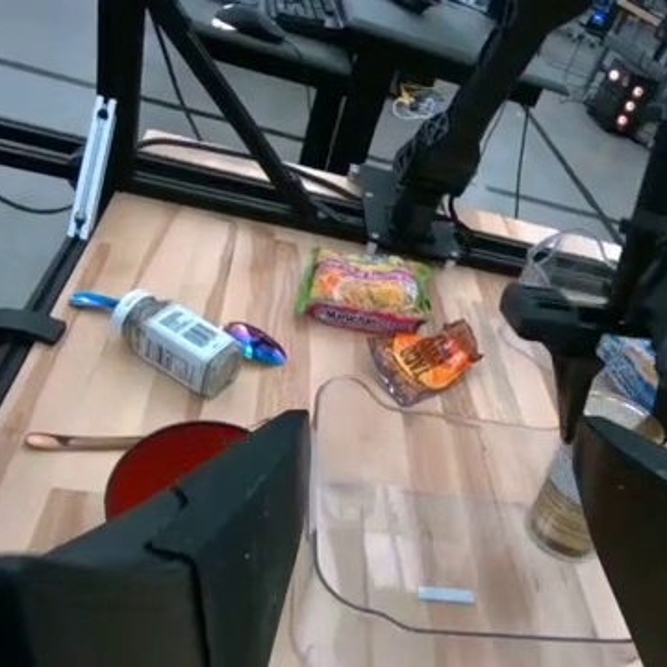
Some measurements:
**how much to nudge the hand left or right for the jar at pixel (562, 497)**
Right: 0.105 m.

